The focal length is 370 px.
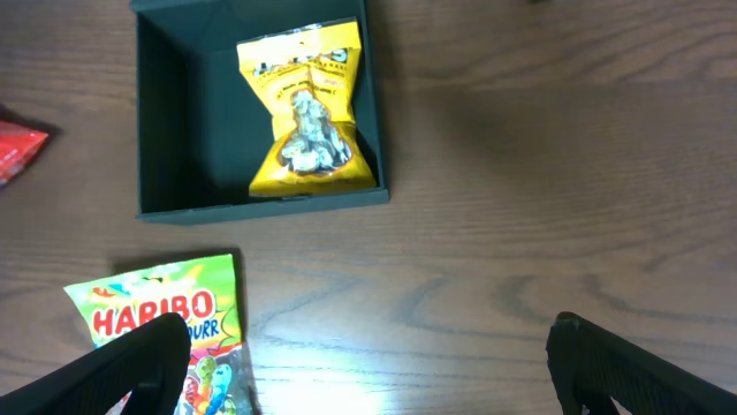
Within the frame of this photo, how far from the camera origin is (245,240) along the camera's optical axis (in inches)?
14.27

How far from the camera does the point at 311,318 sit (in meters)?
0.349

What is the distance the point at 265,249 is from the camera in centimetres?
36.0

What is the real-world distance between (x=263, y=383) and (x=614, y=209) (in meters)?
0.361

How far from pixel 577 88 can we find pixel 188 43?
377 millimetres

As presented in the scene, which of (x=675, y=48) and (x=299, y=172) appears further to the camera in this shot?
(x=675, y=48)

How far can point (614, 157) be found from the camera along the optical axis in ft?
1.130

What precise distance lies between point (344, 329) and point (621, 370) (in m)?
0.296

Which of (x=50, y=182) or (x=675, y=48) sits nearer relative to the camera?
(x=675, y=48)

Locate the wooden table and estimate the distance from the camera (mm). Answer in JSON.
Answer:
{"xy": [553, 173], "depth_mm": 347}

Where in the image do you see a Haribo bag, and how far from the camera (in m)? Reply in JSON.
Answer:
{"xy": [212, 306], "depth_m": 0.332}

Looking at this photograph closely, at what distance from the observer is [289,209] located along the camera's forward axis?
0.326 metres

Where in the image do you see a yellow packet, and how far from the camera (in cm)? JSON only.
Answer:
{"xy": [305, 110], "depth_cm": 33.0}

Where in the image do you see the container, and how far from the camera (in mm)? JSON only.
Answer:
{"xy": [185, 128], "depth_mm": 371}

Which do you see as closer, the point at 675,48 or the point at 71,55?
the point at 675,48

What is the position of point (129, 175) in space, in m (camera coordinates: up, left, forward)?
(0.031, 0.241, 0.380)

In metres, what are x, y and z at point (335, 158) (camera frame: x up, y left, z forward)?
(0.041, 0.025, 0.324)

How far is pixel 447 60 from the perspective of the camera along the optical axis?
36.8 centimetres

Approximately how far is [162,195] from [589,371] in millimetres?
334

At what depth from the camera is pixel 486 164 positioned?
1.158 ft

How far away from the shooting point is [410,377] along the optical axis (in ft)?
1.101
